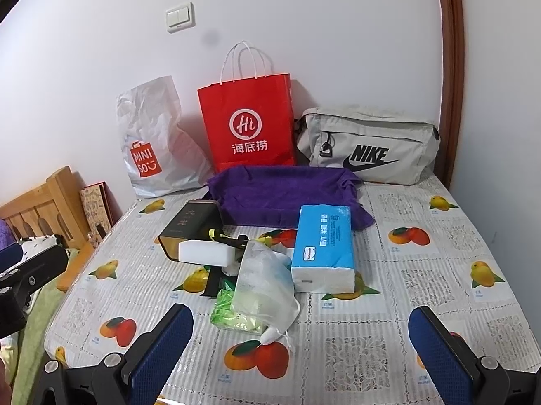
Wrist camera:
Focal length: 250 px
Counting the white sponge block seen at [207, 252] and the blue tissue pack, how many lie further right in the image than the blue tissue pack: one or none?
none
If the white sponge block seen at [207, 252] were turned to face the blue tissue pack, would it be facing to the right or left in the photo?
right
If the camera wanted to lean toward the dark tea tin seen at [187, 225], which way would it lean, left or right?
left
